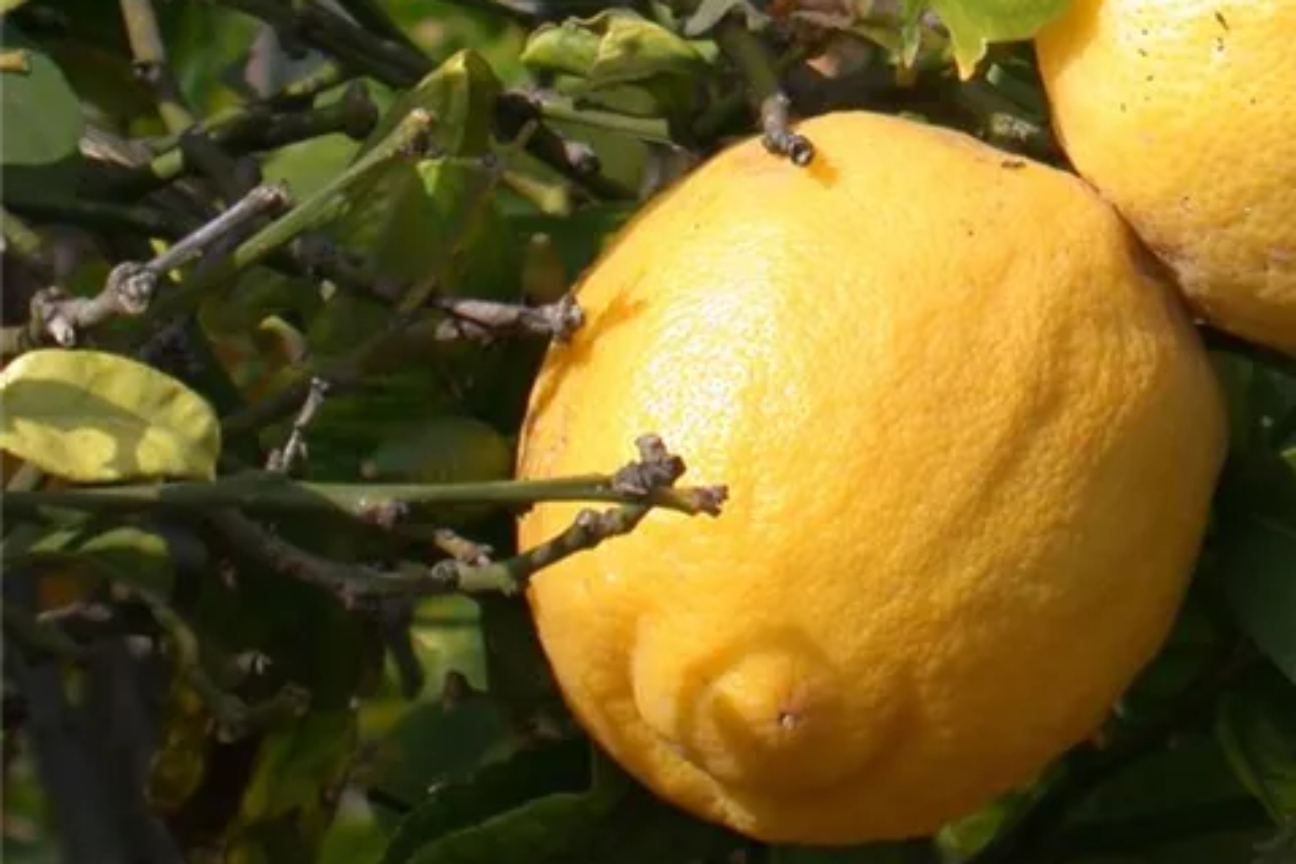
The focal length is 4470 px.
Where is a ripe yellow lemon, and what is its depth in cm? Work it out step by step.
Pixel: (870, 481)
Edges: (714, 816), (1021, 163)
Size in pixels = sqrt((1021 - 714)**2 + (816 - 163)**2) = 722 px
Physical size ~ 7.2 cm
Distance = focal length * physical size / size in pixels = 4470 * 7.2 / 722 = 44.6 cm
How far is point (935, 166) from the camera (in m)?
0.458
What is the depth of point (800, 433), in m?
0.441
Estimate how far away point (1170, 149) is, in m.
0.458
